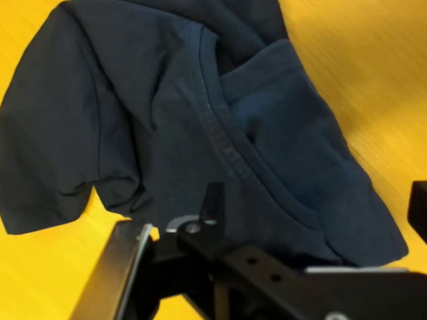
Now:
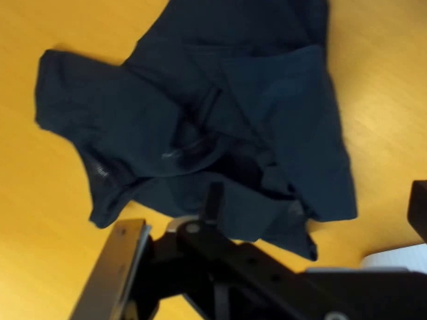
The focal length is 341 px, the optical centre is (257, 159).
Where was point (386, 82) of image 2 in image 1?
hidden
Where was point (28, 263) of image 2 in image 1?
out of view
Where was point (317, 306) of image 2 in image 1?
on the gripper
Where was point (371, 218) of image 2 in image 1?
hidden
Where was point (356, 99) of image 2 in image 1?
hidden
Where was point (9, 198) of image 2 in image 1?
out of view
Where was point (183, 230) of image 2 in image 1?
on the gripper
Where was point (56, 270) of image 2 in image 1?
out of view
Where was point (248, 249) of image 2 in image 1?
on the gripper
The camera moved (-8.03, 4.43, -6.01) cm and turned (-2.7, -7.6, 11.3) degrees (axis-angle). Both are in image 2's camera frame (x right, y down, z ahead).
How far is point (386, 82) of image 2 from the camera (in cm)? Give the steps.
In image 1: hidden, so can't triangulate
Depth ≈ 34.0 cm
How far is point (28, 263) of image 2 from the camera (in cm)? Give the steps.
In image 1: out of view, so can't triangulate
Depth ≈ 50.2 cm
